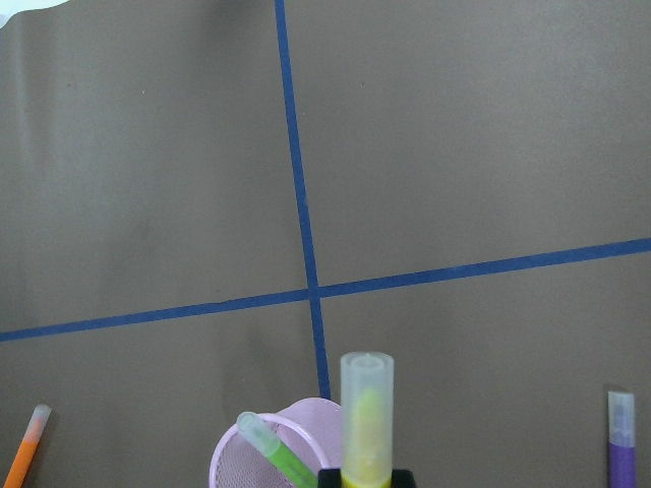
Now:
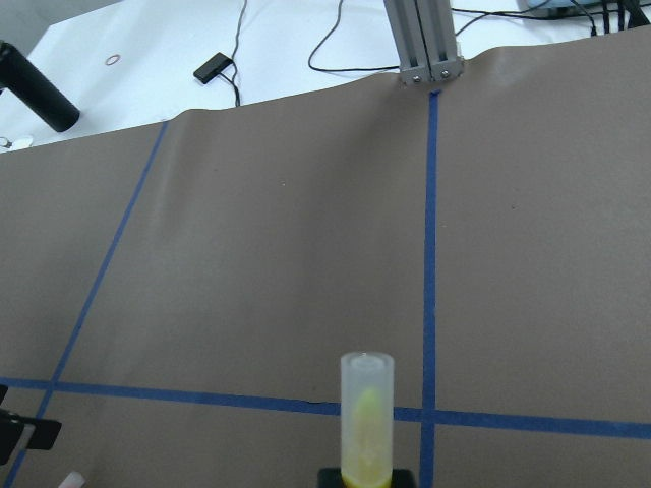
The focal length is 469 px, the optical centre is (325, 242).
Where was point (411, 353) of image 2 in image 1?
[294, 243]
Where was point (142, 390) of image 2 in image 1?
[70, 324]
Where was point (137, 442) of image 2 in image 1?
[81, 367]
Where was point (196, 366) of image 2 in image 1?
[111, 292]
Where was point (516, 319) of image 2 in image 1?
[377, 195]
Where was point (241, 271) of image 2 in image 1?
[126, 194]
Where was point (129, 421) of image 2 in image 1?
[67, 352]
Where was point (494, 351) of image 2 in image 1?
[362, 227]
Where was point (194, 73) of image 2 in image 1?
out of view
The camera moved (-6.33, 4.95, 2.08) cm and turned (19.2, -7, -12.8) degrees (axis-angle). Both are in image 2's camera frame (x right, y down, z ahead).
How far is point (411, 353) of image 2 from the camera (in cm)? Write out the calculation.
Same point in image 1: (294, 243)
Lens distortion: small
With the camera's turn undone = (294, 243) rotated by (-19.2, 7, 12.8) degrees = (334, 404)
Disparity in x = 334 - 411 = -77 px
Pixels from centre = 334 - 325 = 9 px
Depth = (focal length * move right - pixels from centre * move ahead) / disparity = (469 * (-6.33) - 9 * 2.08) / (-77) = (-2968.77 - 18.72) / (-77) = -2987.49 / (-77) = 38.8 cm
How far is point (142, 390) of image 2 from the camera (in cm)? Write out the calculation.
Same point in image 1: (70, 324)
Lens distortion: small
With the camera's turn undone = (70, 324) rotated by (-19.2, 7, 12.8) degrees = (89, 432)
Disparity in x = 89 - 142 = -53 px
Pixels from centre = 89 - 325 = -236 px
Depth = (focal length * move right - pixels from centre * move ahead) / disparity = (469 * (-6.33) - (-236) * 2.08) / (-53) = (-2968.77 - (-490.88)) / (-53) = -2477.89 / (-53) = 46.8 cm
